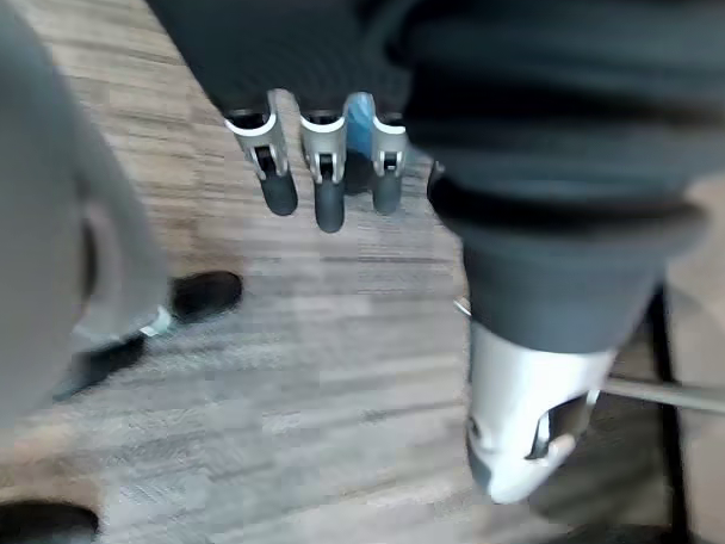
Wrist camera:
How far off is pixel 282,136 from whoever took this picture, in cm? 13.8 centimetres
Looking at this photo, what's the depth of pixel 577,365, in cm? 6.6 centimetres
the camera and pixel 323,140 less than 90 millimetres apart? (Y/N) N
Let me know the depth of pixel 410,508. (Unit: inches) 24.6 inches
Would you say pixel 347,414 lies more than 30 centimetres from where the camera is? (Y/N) Y
